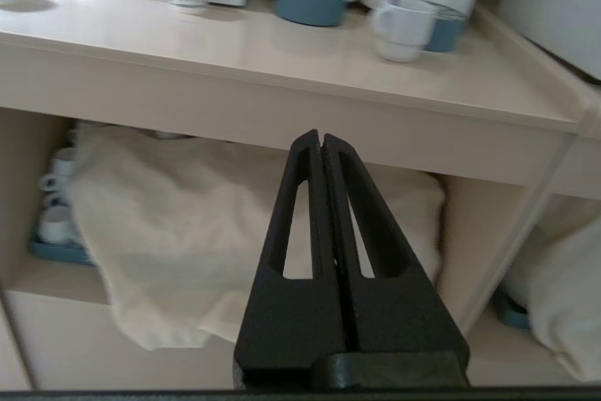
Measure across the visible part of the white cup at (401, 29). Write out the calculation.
Physical size ≈ 8.1 cm
Endpoints: (371, 25), (430, 34)
Size in the image = √((430 - 371)² + (34 - 25)²) = 60 px
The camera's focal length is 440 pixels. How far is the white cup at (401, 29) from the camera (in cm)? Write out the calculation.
Distance = focal length · physical size / size in the image = 440 · 8.1 / 60 = 59.4 cm
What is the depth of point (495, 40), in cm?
75.1
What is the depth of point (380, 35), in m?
0.59
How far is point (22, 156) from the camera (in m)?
0.78
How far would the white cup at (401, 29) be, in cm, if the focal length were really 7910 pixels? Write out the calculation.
Distance = focal length · physical size / size in the image = 7910 · 8.1 / 60 = 1067.8 cm
